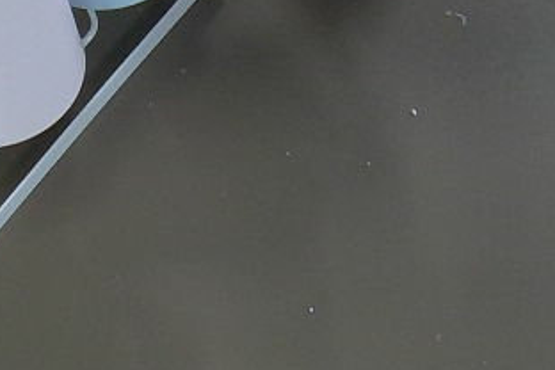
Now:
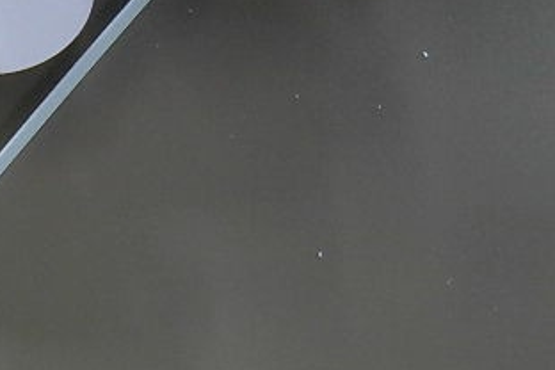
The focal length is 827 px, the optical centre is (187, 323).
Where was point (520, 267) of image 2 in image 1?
[508, 322]
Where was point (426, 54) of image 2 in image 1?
[414, 111]
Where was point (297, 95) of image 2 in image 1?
[288, 152]
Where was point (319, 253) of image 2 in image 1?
[309, 309]
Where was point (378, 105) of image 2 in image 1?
[367, 162]
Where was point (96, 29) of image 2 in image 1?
[91, 88]
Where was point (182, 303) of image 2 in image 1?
[175, 359]
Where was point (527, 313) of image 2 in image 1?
[515, 368]
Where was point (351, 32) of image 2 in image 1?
[340, 90]
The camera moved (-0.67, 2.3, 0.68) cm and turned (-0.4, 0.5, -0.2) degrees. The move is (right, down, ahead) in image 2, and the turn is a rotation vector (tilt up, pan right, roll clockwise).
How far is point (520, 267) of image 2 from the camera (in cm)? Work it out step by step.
Match in image 1: (508, 322)
Lens distortion: small
Corrected for the turn = (508, 322) rotated by (0.4, -0.5, 0.2) degrees = (500, 317)
Shift in y = 317 - 267 = 50 px
Pixels from centre = 317 - 323 = -6 px
Depth = (focal length * move down - pixels from centre * move ahead) / shift = (827 * 2.3 - (-6) * 0.68) / 50 = (1902.1 - (-4.08)) / 50 = 1906.18 / 50 = 38.1 cm
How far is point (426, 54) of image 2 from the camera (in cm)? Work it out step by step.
Match in image 1: (414, 111)
Lens distortion: small
Corrected for the turn = (414, 111) rotated by (0.4, -0.5, 0.2) degrees = (407, 106)
Shift in y = 106 - 54 = 52 px
Pixels from centre = 106 - 323 = -217 px
Depth = (focal length * move down - pixels from centre * move ahead) / shift = (827 * 2.3 - (-217) * 0.68) / 52 = (1902.1 - (-147.56)) / 52 = 2049.66 / 52 = 39.4 cm
